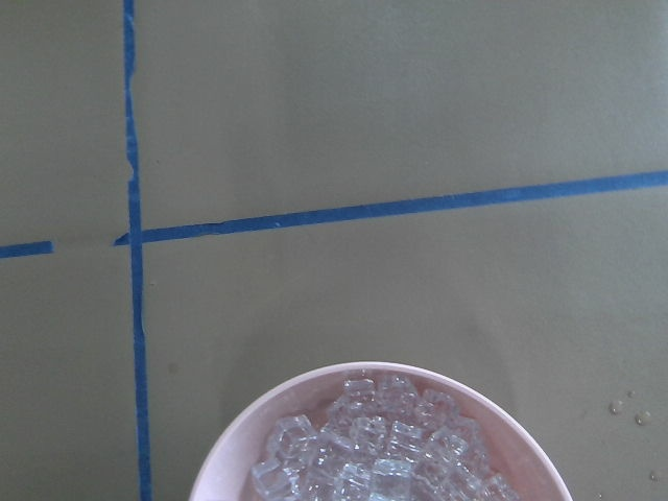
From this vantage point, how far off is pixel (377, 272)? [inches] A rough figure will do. Approximately 14 inches
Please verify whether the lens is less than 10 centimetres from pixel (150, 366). No
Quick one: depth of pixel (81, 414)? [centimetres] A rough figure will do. Approximately 37 centimetres
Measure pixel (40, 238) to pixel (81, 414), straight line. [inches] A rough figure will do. Approximately 6 inches
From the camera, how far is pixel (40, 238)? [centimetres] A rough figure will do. Approximately 39 centimetres
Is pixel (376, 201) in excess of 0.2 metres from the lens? Yes
